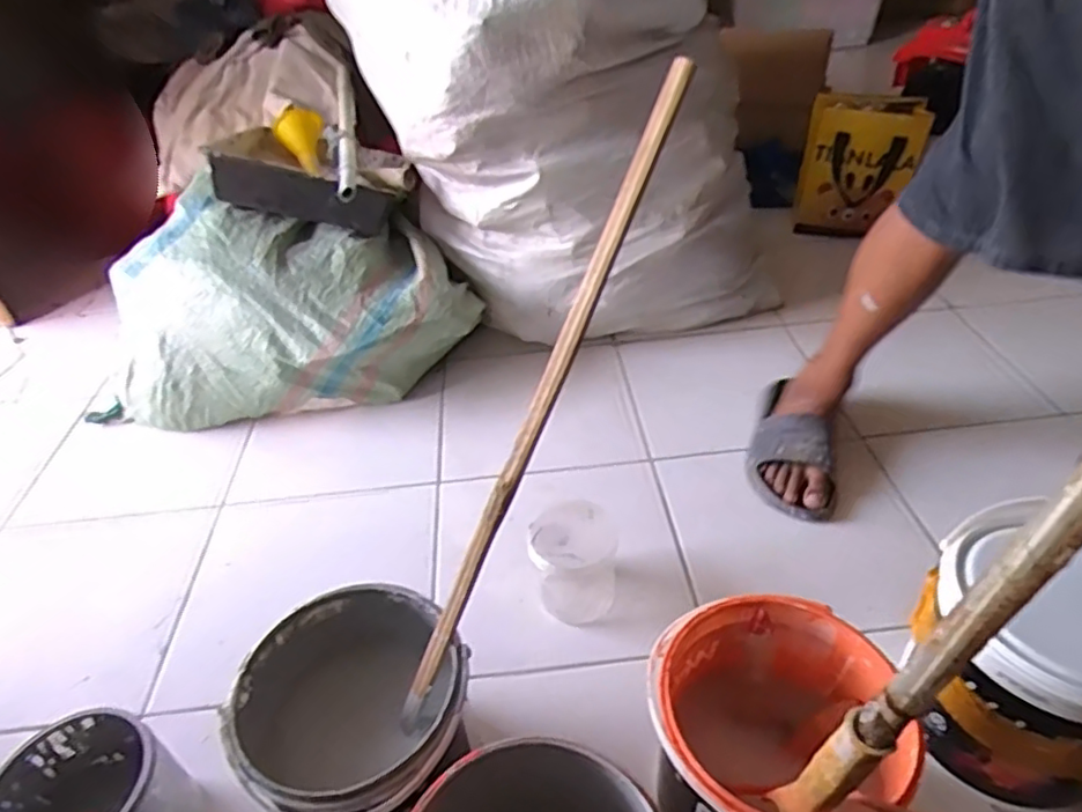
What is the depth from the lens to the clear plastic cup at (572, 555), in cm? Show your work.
Edge pixels: (572, 500), (572, 625)
Physical size across the line of sight ≈ 14.1 cm
Size in the image = 625 − 500 = 125 px
Focal length ≈ 690 px
Depth = focal length × physical size / size in the image = 690 × 14.1 / 125 = 77.8 cm
